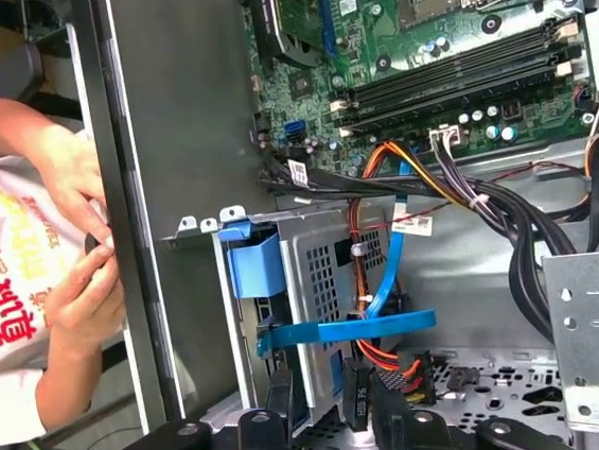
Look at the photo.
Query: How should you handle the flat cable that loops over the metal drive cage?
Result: Hold it by its connector and avoid yanking or sharply bending it.
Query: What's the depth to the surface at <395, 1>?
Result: The estimated depth of the surface at <395, 1> from the camera is 29.8 cm.
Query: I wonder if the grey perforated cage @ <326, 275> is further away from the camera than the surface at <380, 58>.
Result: no
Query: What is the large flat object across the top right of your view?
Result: It is a computer's motherboard.
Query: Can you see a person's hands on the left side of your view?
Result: Yes, a person's hands are visible at the left, beyond the edge of the computer case.
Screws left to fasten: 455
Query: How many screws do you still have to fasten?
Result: 455 screws
